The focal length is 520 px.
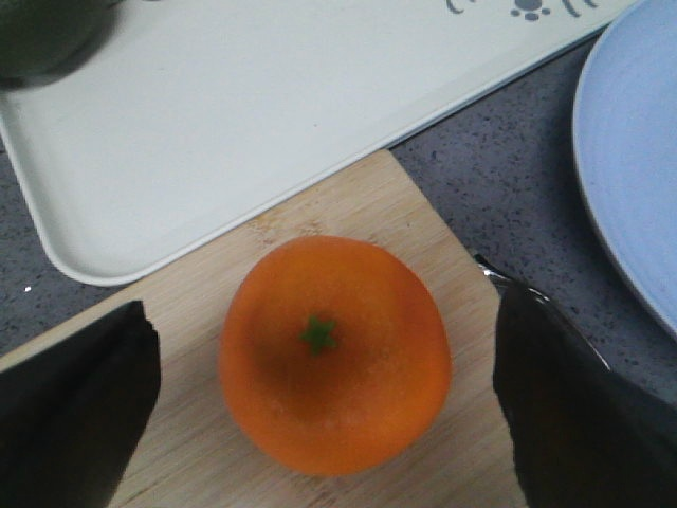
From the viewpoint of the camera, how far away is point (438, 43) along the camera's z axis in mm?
277

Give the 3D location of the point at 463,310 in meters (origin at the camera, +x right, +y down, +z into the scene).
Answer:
(0.050, 0.032, 0.207)

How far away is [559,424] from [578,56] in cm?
24.4

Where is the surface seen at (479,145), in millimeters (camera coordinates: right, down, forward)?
(69, -42, 255)

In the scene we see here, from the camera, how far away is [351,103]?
263 millimetres

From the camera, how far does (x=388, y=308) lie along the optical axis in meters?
0.152

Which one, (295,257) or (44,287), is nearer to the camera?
(295,257)

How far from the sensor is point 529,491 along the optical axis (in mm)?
90

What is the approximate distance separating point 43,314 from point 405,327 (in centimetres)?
16.4

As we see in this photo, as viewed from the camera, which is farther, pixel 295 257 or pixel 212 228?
pixel 212 228

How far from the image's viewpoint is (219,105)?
0.266m

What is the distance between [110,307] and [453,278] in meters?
0.139

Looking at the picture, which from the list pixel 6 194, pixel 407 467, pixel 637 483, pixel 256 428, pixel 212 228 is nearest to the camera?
pixel 637 483

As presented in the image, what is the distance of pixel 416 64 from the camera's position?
27.2cm

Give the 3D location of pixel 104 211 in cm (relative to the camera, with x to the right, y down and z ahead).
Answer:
(-11.0, -0.9, 24.4)

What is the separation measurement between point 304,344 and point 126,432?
0.064 meters

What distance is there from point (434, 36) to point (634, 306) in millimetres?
165

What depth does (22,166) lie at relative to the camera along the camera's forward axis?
0.800ft

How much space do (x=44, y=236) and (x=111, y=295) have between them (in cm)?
4.4

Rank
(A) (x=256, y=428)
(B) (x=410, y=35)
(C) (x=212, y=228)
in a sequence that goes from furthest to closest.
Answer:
(B) (x=410, y=35) > (C) (x=212, y=228) > (A) (x=256, y=428)

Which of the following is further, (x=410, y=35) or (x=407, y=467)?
(x=410, y=35)

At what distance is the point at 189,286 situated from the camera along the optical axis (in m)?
0.214

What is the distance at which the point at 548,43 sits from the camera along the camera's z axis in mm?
274
